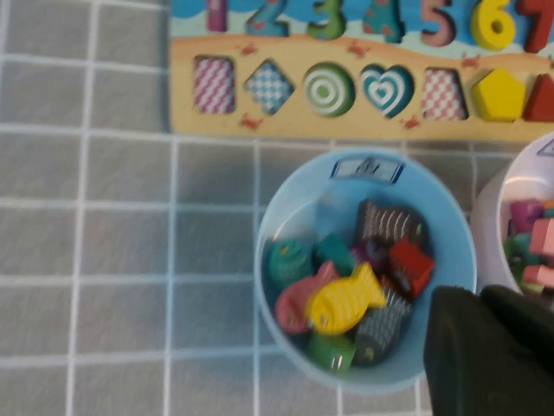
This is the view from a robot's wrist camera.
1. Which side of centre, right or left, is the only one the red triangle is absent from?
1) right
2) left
2) left
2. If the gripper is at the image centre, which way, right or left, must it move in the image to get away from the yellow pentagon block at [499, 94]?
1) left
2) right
1) left
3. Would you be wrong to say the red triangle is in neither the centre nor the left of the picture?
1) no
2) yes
1) no
